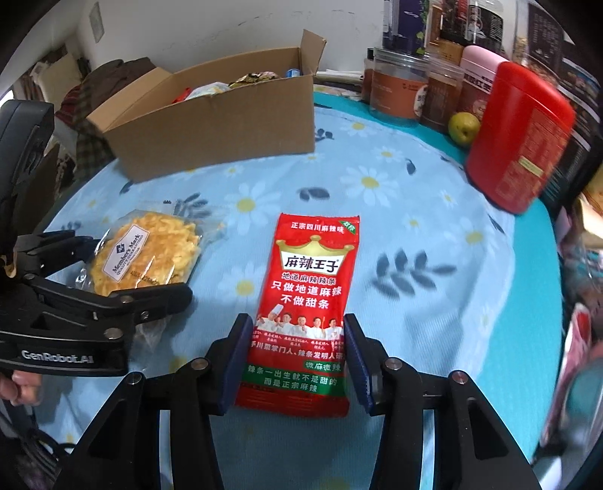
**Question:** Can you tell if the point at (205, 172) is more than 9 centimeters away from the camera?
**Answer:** Yes

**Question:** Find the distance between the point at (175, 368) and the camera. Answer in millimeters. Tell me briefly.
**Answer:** The z-distance from the camera to the point at (175, 368) is 118 millimeters.

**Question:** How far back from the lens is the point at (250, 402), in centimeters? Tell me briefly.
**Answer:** In camera coordinates, the point at (250, 402) has a depth of 9.6 centimeters.

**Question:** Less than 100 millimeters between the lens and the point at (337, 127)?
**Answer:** No

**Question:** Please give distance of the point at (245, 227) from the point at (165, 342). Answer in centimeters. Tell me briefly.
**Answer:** Going straight from the point at (245, 227) to the point at (165, 342) covers 10.3 centimeters.

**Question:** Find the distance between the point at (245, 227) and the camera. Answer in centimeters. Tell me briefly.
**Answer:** Relative to the camera, the point at (245, 227) sits at a depth of 17.4 centimeters.

